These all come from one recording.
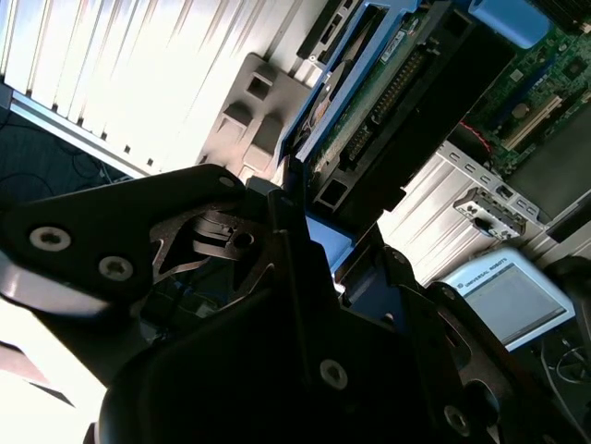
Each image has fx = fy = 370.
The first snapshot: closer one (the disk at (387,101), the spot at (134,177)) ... the disk at (387,101)
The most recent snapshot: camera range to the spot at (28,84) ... 53.5 centimeters
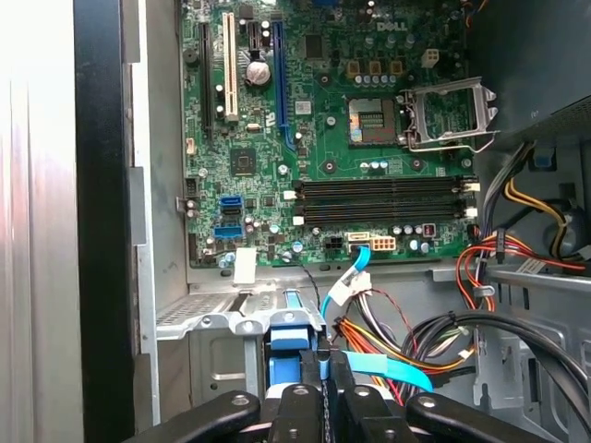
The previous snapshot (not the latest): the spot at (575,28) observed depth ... 43.1 centimeters
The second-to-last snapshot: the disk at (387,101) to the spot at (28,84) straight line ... 61.6 centimeters
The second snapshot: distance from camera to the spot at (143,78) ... 15.5 centimeters
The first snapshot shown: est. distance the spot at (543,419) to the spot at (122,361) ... 9.9 centimeters
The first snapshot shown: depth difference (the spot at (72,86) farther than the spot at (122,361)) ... 46.5 centimeters
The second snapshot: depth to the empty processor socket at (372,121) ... 31.0 centimeters
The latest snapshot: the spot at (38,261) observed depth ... 30.9 centimeters
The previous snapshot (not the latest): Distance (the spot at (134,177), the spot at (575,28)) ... 64.4 centimeters
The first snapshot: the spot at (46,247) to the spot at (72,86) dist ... 57.9 centimeters
